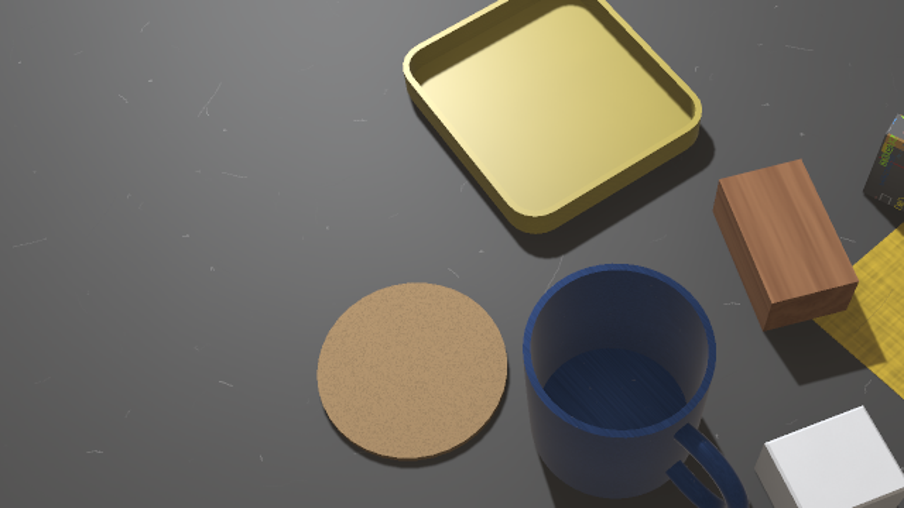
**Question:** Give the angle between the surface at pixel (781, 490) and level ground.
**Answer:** Around 89 degrees

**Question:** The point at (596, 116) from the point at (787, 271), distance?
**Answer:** Around 15.1 cm

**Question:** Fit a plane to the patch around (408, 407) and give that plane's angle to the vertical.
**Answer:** Around 90 degrees

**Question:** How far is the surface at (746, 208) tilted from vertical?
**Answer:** Around 90 degrees

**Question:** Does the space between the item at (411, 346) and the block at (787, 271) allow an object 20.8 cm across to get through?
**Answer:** No

